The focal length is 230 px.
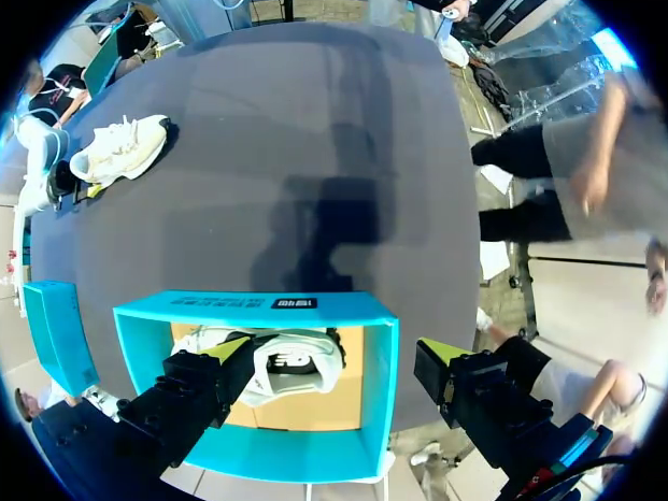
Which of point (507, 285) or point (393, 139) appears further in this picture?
point (507, 285)

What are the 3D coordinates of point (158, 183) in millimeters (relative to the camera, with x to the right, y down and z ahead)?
(-338, -132, 328)

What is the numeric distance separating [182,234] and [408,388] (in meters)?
0.509

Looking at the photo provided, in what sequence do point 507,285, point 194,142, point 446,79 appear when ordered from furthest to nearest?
point 507,285 → point 446,79 → point 194,142

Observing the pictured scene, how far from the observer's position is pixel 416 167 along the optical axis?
14.44 inches

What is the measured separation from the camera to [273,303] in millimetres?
276

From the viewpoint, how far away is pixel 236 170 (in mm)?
342

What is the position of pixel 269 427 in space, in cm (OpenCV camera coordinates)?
(-13.1, 35.3, 34.1)

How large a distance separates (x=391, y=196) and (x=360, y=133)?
0.404 feet

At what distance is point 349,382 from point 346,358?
5.1 cm

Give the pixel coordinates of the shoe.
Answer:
[117, 148]

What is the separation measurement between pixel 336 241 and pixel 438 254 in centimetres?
18.2

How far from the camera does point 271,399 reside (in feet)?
0.788

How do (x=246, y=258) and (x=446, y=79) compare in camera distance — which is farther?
(x=446, y=79)

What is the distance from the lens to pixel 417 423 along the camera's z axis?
1.222 ft

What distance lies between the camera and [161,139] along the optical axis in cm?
29.7

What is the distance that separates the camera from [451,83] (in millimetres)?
376

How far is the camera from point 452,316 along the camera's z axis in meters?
0.374
